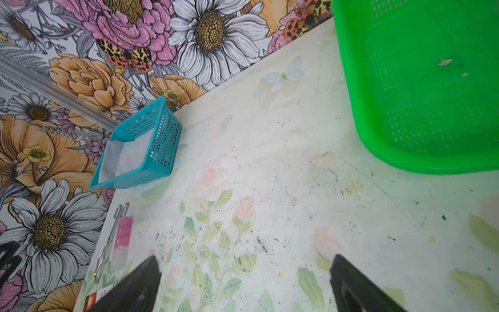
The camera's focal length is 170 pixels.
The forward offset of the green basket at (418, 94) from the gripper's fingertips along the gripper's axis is 22.0cm.
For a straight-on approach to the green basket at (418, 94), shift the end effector 27.0cm to the right and 5.8cm up.
